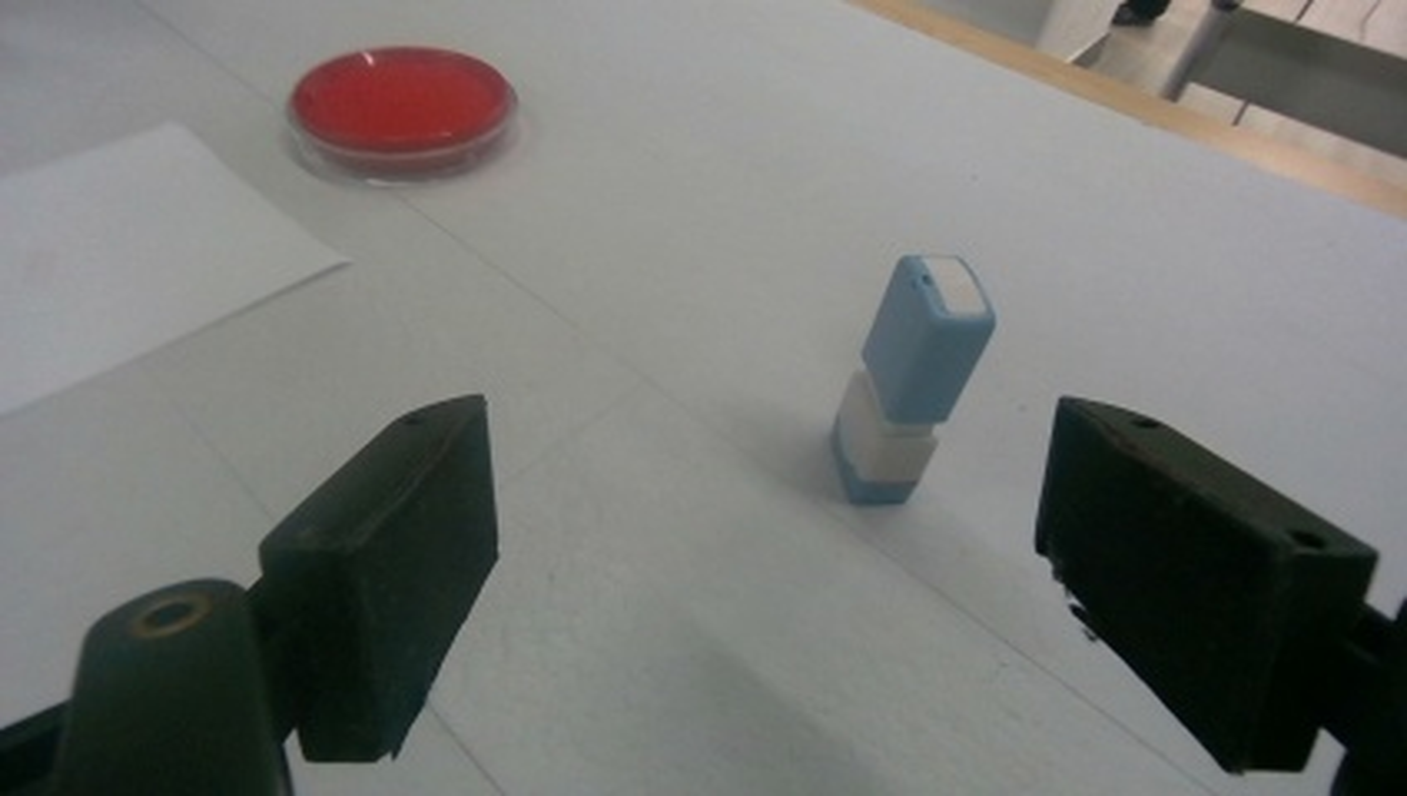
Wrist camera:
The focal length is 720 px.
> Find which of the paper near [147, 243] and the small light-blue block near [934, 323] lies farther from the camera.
The paper is further.
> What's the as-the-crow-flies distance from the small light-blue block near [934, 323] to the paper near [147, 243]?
About 23 centimeters, straight-line.
